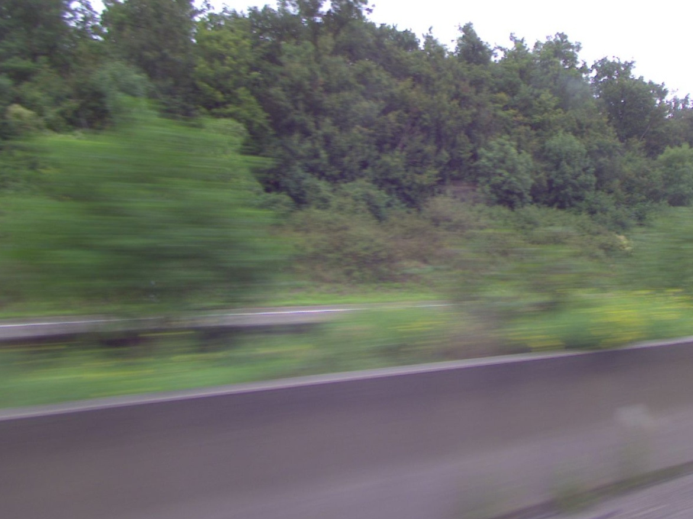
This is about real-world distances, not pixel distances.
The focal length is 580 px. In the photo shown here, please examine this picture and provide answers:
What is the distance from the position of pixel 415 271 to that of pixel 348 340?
1239mm

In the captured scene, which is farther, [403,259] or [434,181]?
[434,181]

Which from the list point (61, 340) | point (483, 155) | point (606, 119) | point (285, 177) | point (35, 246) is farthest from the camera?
point (606, 119)

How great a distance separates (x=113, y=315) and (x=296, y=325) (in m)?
1.24

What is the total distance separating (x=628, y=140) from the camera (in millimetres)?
52303

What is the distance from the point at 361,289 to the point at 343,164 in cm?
3244

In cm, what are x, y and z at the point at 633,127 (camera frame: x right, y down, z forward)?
(3141, -1390, 6076)

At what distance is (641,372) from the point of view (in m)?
3.84

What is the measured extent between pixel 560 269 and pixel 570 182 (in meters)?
42.1

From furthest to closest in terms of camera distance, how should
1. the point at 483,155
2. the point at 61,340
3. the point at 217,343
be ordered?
the point at 483,155 → the point at 61,340 → the point at 217,343

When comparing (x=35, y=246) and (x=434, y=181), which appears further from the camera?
(x=434, y=181)

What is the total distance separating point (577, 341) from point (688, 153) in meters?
54.8

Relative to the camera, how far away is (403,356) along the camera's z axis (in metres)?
4.10

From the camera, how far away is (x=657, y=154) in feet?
162

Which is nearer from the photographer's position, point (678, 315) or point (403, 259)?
point (678, 315)

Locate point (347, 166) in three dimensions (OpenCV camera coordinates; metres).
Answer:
(0.10, -5.50, 35.70)

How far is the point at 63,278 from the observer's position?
3734 mm

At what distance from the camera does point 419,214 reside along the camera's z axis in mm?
34895

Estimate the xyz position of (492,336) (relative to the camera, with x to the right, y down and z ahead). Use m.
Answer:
(0.94, 0.48, 3.71)

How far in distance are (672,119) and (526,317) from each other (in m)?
65.0

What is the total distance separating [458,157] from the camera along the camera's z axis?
4219cm

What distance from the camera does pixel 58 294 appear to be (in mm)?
3918

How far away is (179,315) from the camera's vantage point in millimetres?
3859
